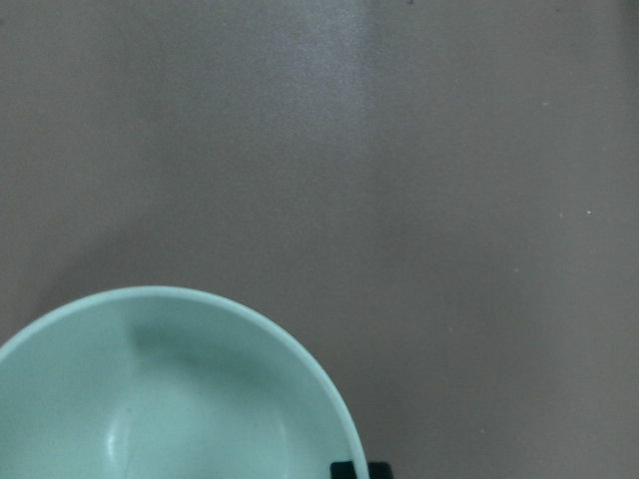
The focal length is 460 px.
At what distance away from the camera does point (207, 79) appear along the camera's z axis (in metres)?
0.205

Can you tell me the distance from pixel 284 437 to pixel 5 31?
0.213 m

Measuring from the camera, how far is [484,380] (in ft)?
0.660

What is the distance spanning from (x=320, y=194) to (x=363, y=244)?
1.16 inches

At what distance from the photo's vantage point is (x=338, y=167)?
0.205m

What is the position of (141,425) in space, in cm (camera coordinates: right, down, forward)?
(-7.3, 7.6, 18.7)

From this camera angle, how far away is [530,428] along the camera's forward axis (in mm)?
201

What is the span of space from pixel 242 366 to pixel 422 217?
3.95 inches

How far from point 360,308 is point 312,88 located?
0.101m

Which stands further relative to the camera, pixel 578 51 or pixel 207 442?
pixel 578 51

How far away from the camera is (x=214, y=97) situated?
0.672 ft

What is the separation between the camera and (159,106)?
203 mm

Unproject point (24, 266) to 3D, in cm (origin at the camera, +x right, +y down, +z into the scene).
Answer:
(-12.5, 1.2, 19.4)

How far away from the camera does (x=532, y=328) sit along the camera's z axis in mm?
204

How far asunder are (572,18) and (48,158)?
24.6cm

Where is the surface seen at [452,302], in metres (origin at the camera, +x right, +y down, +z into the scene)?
(0.058, 0.029, 0.203)

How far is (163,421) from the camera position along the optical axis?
187 mm

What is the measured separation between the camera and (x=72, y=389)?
0.176 meters

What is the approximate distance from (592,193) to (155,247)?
196mm

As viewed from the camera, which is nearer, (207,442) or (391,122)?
(207,442)
